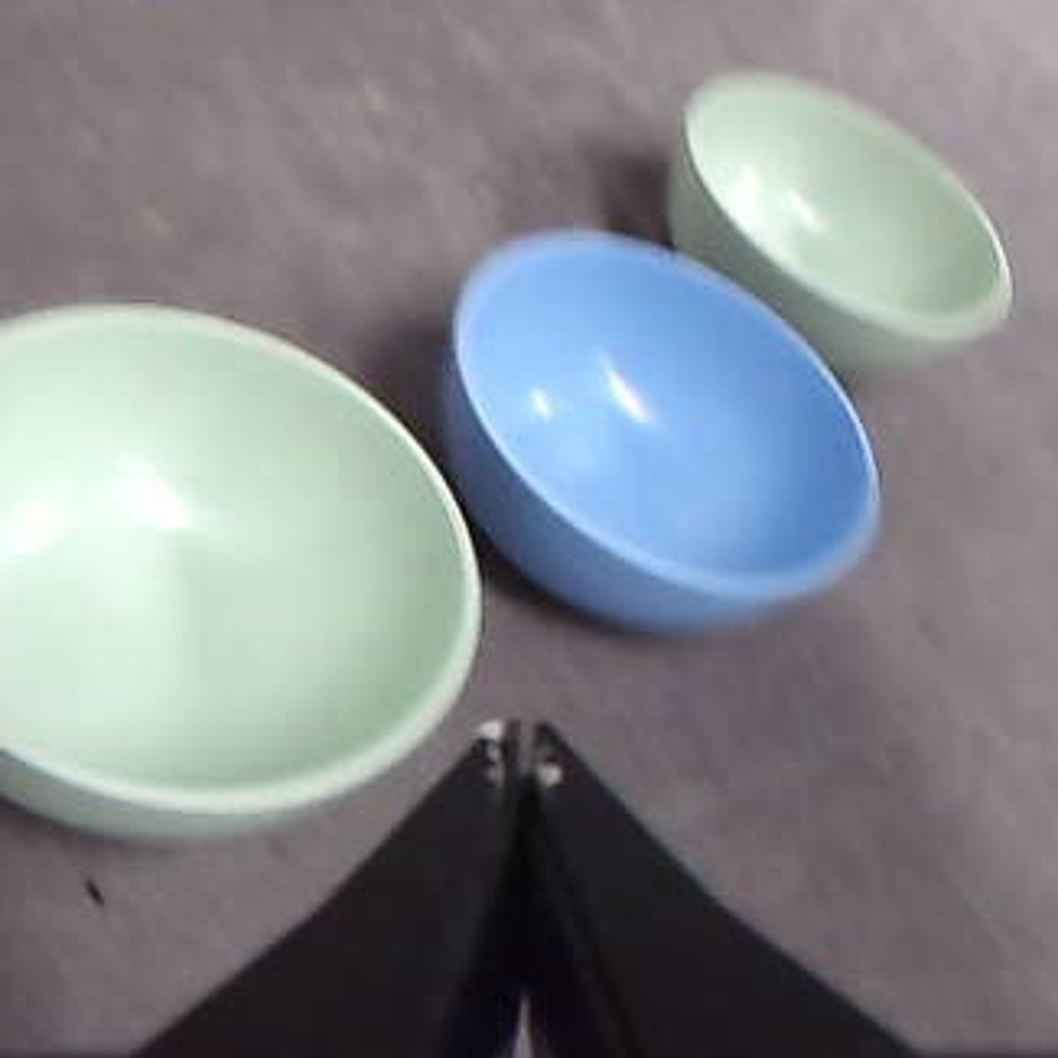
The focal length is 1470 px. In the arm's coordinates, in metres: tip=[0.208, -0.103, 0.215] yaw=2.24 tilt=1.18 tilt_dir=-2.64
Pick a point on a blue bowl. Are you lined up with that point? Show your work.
Blue bowl: pixel (659, 431)
Going straight down, the gripper lands: below the image
Error right in the image ≈ 0.129 m
Error up in the image ≈ 0.295 m
Image right, in the arm's axes = (cos(yaw), sin(yaw)) = (cos(2.24), sin(2.24)) = (-0.620, 0.784)
Image up, in the arm's axes = (-sin(yaw), cos(yaw)) = (-0.784, -0.620)
Move = error right · image right + error up · image up = 0.129 · (-0.620, 0.784) + 0.295 · (-0.784, -0.620) = (-0.311, -0.082) m
Goal = tip + move = (0.208, -0.103) + (-0.311, -0.082) = (-0.103, -0.185) m
Length of the move = √((-0.311)² + (-0.082)²) = 0.322 m
Lined up (within 0.02 m)? 0.322 ≥ 0.02, so no
